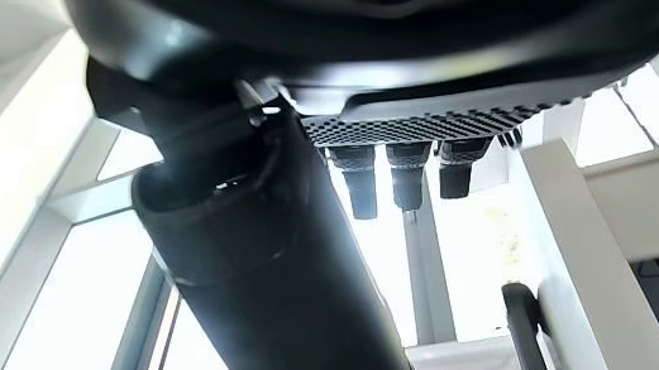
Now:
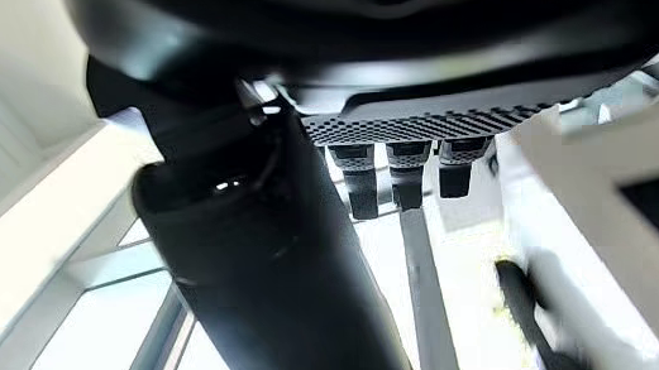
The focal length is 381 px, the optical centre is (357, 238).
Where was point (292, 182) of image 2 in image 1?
on the gripper
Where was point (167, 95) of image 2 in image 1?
on the gripper
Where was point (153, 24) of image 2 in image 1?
on the gripper
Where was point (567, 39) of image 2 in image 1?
on the gripper
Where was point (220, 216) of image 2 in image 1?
on the gripper
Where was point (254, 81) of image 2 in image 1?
on the gripper
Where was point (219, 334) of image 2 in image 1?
on the gripper
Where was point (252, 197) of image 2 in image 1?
on the gripper
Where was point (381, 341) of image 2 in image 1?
on the gripper
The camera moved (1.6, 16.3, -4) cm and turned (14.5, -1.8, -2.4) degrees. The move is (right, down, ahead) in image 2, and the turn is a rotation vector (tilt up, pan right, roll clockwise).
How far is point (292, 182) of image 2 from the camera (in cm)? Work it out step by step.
In image 1: it moves with the camera, so can't triangulate
Depth ≈ 6.1 cm
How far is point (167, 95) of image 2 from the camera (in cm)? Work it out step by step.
In image 1: it moves with the camera, so can't triangulate
Depth ≈ 5.3 cm
